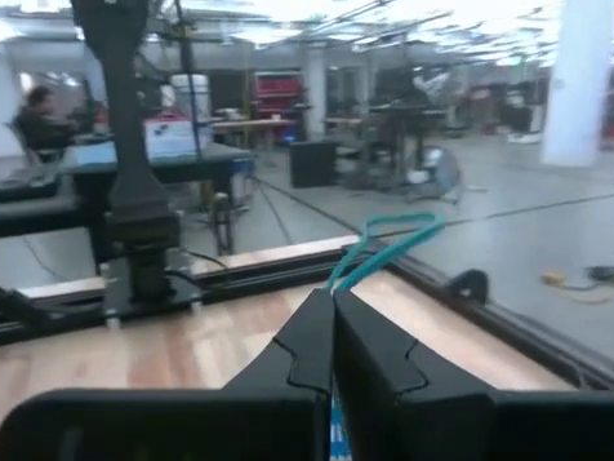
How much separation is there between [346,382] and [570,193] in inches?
187.18

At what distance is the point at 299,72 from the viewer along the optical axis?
15.396ft

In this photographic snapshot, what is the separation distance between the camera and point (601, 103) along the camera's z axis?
13.282 ft

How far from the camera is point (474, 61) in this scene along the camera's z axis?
4457mm

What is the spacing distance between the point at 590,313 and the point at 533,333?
2.183 metres

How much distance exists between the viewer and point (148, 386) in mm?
419

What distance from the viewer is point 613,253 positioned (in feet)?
9.693

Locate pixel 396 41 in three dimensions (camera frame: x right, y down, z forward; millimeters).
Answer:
(977, -2062, 4624)

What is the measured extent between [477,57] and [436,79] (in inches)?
17.59

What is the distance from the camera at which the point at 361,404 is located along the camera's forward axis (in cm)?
7.6

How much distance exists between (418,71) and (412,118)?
1.637 feet

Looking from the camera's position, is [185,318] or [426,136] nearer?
[185,318]

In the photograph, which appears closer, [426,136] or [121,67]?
[121,67]

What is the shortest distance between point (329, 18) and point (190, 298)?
15.572ft

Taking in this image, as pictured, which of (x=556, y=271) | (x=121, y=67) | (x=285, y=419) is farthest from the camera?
(x=556, y=271)

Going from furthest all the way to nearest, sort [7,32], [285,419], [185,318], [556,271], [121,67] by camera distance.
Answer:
[7,32] > [556,271] > [185,318] > [121,67] > [285,419]

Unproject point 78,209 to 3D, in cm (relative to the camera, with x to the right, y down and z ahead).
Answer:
(-50.9, -4.6, 91.0)

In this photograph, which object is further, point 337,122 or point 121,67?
point 337,122

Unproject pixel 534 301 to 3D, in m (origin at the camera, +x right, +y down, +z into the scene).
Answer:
(1.269, 0.397, 2.375)

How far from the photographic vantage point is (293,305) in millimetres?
583

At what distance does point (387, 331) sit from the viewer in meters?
0.080

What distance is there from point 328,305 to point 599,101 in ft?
16.319

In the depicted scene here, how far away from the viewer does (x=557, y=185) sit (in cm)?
424.8
